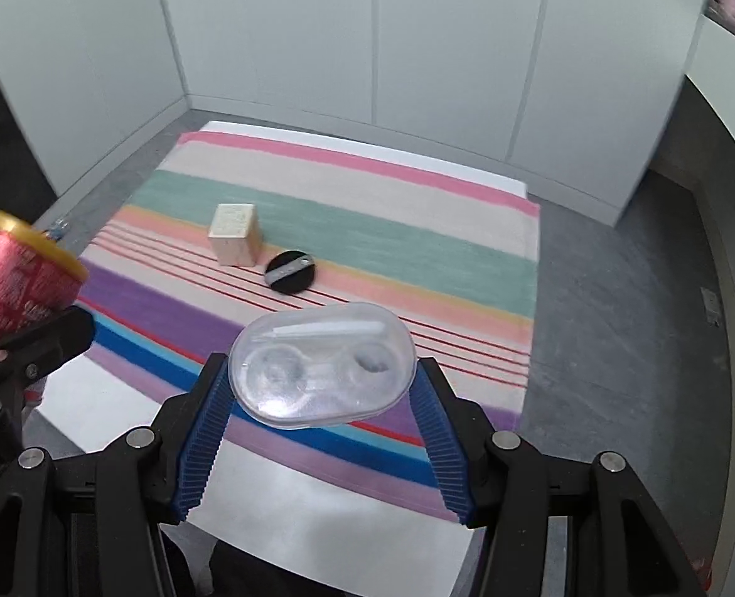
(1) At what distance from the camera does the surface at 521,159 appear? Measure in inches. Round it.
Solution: 44 inches
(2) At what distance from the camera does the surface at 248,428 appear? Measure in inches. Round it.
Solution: 13 inches
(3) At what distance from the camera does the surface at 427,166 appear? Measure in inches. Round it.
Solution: 21 inches
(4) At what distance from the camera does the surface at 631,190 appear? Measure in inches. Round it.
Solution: 39 inches
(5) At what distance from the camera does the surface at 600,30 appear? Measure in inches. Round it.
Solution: 27 inches
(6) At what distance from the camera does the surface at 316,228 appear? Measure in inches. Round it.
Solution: 18 inches
